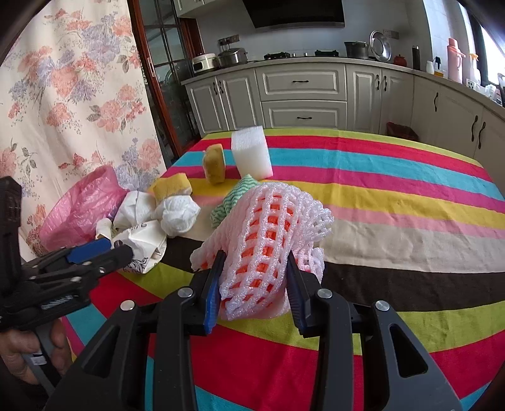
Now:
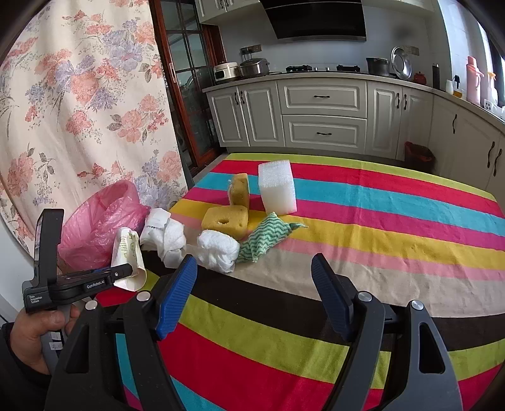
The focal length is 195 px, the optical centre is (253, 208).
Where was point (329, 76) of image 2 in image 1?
[308, 61]
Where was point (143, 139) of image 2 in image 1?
[121, 129]
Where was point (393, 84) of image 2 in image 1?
[372, 66]
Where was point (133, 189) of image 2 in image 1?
[111, 171]
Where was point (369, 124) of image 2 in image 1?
[349, 106]
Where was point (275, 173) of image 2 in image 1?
[247, 137]
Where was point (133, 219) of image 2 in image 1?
[111, 200]
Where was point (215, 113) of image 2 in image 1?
[195, 104]
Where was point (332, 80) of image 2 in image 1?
[310, 65]
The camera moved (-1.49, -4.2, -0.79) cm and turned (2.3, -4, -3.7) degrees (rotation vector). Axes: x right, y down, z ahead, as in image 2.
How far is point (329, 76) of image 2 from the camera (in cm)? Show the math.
In image 1: (308, 61)
Lens distortion: too large to triangulate
Estimated depth ≈ 115.8 cm
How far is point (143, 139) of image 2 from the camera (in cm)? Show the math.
In image 1: (121, 129)
Lens distortion: too large to triangulate
Estimated depth ≈ 55.6 cm
